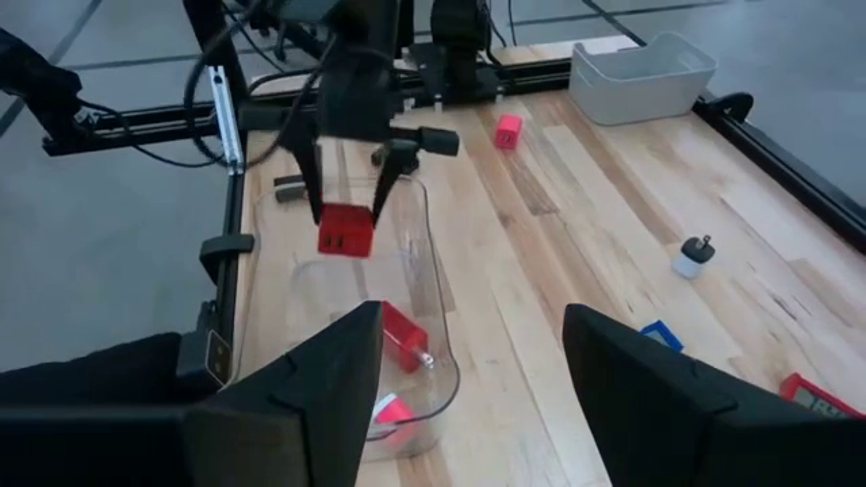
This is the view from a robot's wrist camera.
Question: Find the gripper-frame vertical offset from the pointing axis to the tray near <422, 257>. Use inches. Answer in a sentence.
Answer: Go 5.5 inches down.

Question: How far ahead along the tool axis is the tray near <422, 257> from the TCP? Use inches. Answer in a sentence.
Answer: It's 15.2 inches.

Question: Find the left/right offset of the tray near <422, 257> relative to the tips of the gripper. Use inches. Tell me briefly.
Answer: Close to 0.9 inches to the left.

